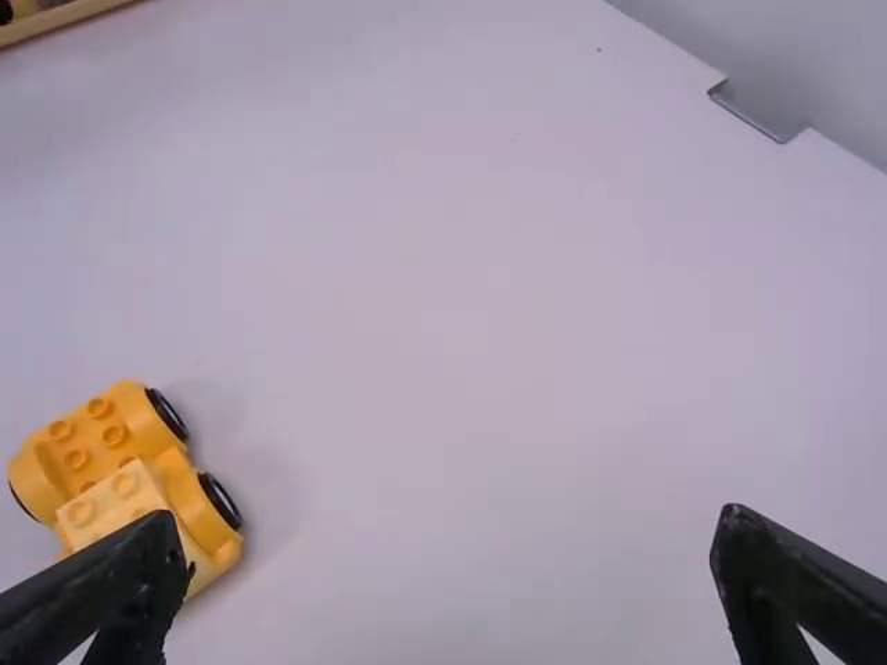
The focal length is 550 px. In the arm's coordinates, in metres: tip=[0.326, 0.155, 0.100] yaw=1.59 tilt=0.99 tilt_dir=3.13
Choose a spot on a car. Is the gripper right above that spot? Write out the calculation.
Car: at (101, 441)
Spot straight below the gripper: (438, 608)
Offset right in the picture ≈ -0.137 m
Offset up in the picture ≈ 0.060 m
Picture right, in the arm's axes = (cos(yaw), sin(yaw)) = (cos(1.59), sin(1.59)) = (-0.019, 1.000)
Picture up, in the arm's axes = (-sin(yaw), cos(yaw)) = (-1.000, -0.019)
Move = offset right × picture right + offset up × picture up = -0.137 × (-0.019, 1.000) + 0.060 × (-1.000, -0.019) = (-0.057, -0.138) m
New position = tip + move = (0.326, 0.155) + (-0.057, -0.138) = (0.269, 0.017) m
Length of the move = √((-0.057)² + (-0.138)²) = 0.149 m
Lined up (within 0.02 m)? 0.149 ≥ 0.02, so no
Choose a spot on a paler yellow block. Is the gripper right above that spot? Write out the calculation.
Paler yellow block: at (115, 503)
Spot straight below the gripper: (438, 608)
Offset right in the picture ≈ -0.115 m
Offset up in the picture ≈ 0.031 m
Picture right, in the arm's axes = (cos(yaw), sin(yaw)) = (cos(1.59), sin(1.59)) = (-0.019, 1.000)
Picture up, in the arm's axes = (-sin(yaw), cos(yaw)) = (-1.000, -0.019)
Move = offset right × picture right + offset up × picture up = -0.115 × (-0.019, 1.000) + 0.031 × (-1.000, -0.019) = (-0.029, -0.116) m
New position = tip + move = (0.326, 0.155) + (-0.029, -0.116) = (0.297, 0.039) m
Length of the move = √((-0.029)² + (-0.116)²) = 0.120 m
Lined up (within 0.02 m)? 0.120 ≥ 0.02, so no
